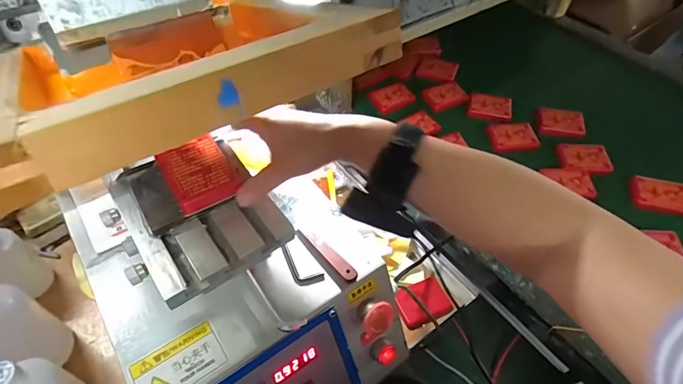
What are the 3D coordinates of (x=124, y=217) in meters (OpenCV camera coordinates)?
(-0.196, 0.023, 0.367)

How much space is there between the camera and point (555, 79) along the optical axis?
3.531 ft

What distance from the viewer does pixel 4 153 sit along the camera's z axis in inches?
5.55

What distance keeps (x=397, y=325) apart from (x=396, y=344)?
0.023m

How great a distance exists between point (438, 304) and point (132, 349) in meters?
0.426

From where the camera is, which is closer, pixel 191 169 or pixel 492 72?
pixel 191 169

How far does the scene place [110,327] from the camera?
404mm

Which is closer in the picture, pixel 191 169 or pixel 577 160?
pixel 191 169

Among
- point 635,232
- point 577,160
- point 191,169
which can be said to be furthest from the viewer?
point 577,160

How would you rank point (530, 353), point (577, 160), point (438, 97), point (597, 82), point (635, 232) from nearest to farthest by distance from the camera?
point (635, 232), point (577, 160), point (438, 97), point (597, 82), point (530, 353)

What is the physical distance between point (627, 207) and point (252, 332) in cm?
65.2

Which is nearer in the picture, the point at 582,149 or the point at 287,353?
the point at 287,353

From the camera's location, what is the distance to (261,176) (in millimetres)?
358

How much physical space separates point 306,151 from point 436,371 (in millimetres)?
1068

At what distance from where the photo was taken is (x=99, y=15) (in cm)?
23.0

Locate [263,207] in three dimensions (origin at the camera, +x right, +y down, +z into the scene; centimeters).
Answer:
(-7.0, 1.4, 36.4)

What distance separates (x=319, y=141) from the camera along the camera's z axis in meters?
0.350

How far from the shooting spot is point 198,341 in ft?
1.312

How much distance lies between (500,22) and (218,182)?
1043mm

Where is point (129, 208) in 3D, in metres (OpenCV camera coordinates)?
(-0.193, 0.015, 0.369)

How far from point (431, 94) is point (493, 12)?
51.4 cm

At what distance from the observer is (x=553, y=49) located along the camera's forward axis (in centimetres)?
103.1

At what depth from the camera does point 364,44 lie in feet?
0.673
